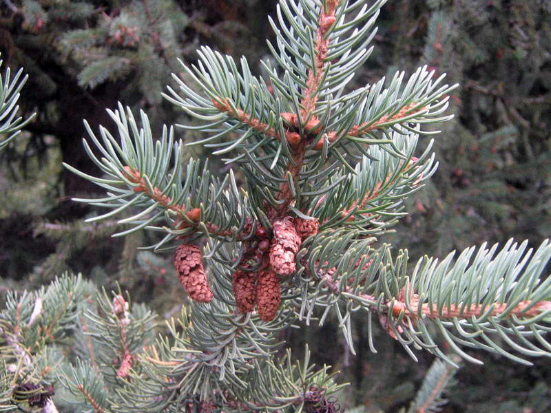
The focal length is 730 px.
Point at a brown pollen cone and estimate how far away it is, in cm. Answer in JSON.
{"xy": [284, 247], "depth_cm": 25.2}
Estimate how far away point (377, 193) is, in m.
0.287
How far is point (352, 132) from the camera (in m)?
0.262
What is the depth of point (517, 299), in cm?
22.8
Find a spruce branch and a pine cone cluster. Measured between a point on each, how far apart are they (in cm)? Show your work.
Spruce branch: at (162, 184), depth: about 24.7 cm
Pine cone cluster: at (251, 266), depth: about 27.8 cm
Offset across the image: about 4.2 cm
Depth offset = 27.8 - 24.7 = 3.1 cm
Straight-line distance = sqrt(offset across the image^2 + depth offset^2) = sqrt(4.2^2 + 3.1^2) = 5.2 cm
